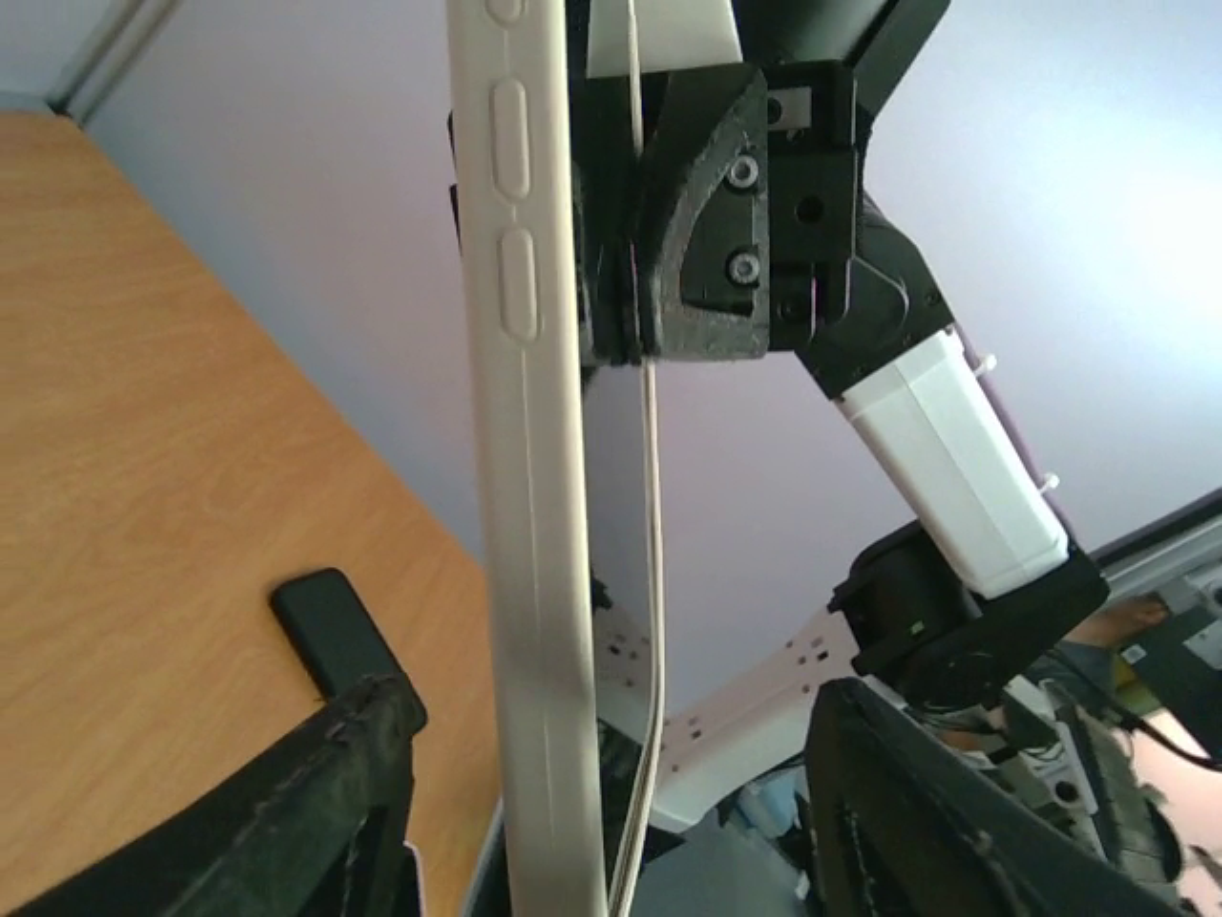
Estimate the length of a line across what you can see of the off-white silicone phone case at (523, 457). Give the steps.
True span ≈ 1.1 cm
Opposite edges: (478, 460), (583, 455)
Span in the image = √((583 - 478)² + (460 - 455)²) = 105 px
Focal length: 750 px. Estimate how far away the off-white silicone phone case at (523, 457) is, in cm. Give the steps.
Distance = focal length · true span / span in the image = 750 · 1.1 / 105 = 7.9 cm
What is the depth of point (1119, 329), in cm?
67.8
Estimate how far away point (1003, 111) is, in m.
0.629
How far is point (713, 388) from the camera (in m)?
0.754
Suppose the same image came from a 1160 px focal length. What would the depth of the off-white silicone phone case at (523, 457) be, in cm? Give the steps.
Distance = focal length · true span / span in the image = 1160 · 1.1 / 105 = 12.2 cm
